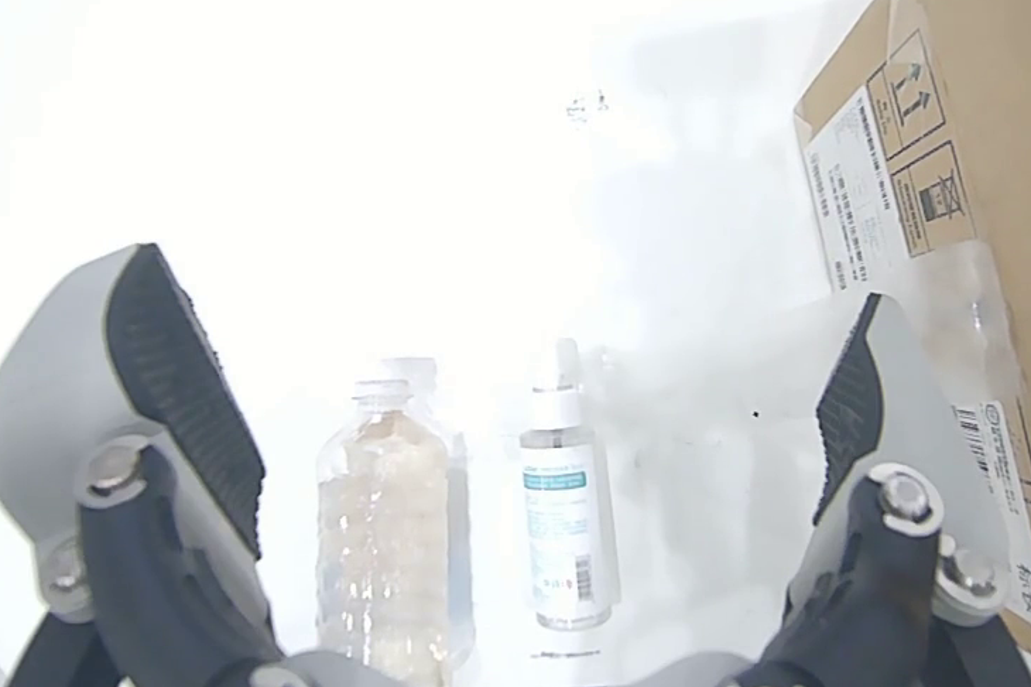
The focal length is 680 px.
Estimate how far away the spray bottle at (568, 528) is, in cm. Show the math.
Actual size ≈ 13.9 cm
Edge pixels: (554, 347), (577, 633)
Apparent size = √((577 − 554)² + (633 − 347)²) = 287 px
Depth = focal length × actual size / apparent size = 680 × 13.9 / 287 = 32.9 cm
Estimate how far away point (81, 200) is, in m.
0.417
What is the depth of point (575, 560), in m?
0.325
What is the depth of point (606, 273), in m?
0.374
